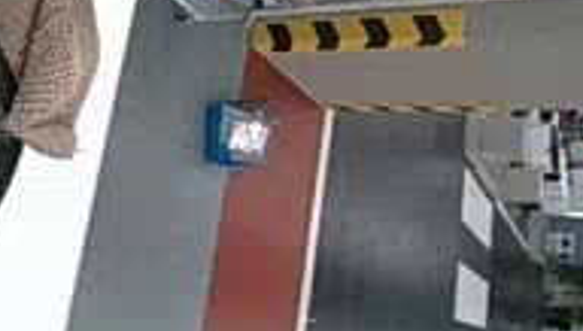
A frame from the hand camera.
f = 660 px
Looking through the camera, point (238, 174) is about 253 cm away.
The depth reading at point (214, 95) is 233 cm.
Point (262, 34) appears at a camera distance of 254 cm.
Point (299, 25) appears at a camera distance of 247 cm.
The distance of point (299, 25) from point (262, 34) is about 16 cm.
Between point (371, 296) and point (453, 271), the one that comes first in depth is point (371, 296).
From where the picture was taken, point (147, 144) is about 200 cm away.
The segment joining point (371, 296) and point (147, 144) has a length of 248 cm.
